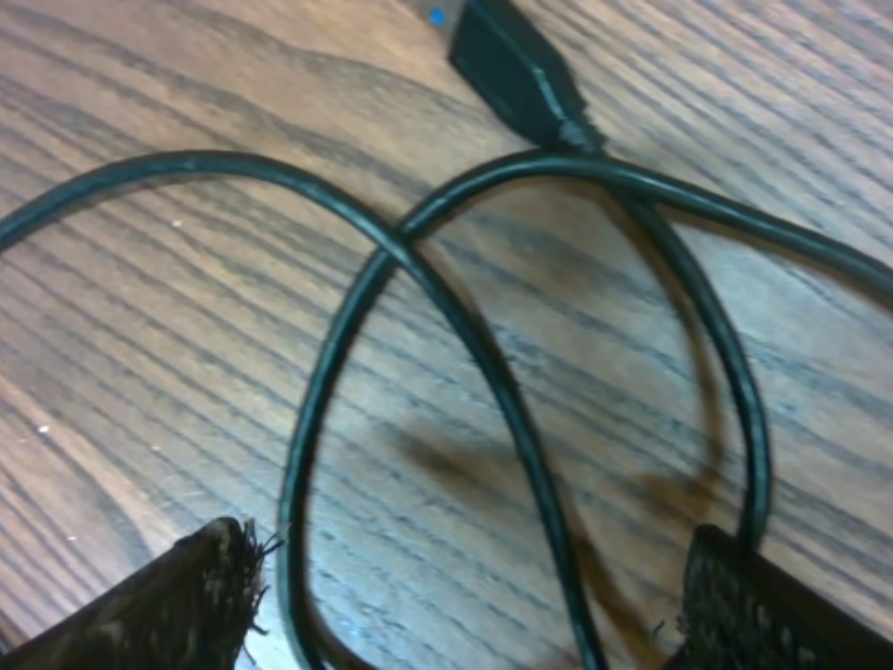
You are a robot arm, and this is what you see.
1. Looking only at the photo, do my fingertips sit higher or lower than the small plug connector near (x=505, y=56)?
The fingertips are lower in the photo.
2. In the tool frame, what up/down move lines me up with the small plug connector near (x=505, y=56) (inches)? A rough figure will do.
The gripper should go 3 in up.
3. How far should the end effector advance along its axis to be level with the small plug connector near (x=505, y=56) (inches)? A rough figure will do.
2 in from the fingertips.
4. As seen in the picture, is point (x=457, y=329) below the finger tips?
No.
